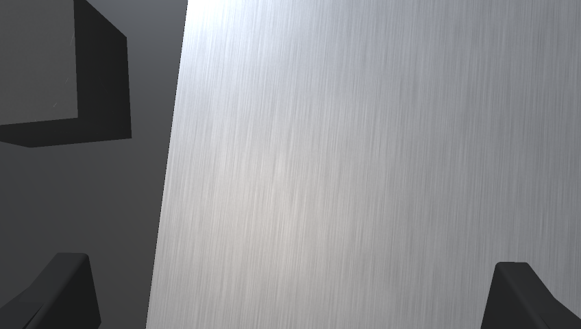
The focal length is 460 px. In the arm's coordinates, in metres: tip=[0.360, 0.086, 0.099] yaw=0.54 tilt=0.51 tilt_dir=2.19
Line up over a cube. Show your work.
Cube: pixel (62, 75)
Going straight down, the gripper lands at: (301, 255)
Error right in the image: about -0.077 m
Error up in the image: about 0.060 m
Image right, in the arm's axes = (cos(yaw), sin(yaw)) = (cos(0.54), sin(0.54)) = (0.858, 0.514)
Image up, in the arm's axes = (-sin(yaw), cos(yaw)) = (-0.514, 0.858)
Move = error right * image right + error up * image up = -0.077 * (0.858, 0.514) + 0.060 * (-0.514, 0.858) = (-0.097, 0.012) m
Target = tip + move = (0.360, 0.086) + (-0.097, 0.012) = (0.263, 0.098) m
Distance to move = sqrt((-0.097)^2 + 0.012^2) = 0.098 m
Lined up before moving (within 0.02 m)? 0.098 >= 0.02, so no
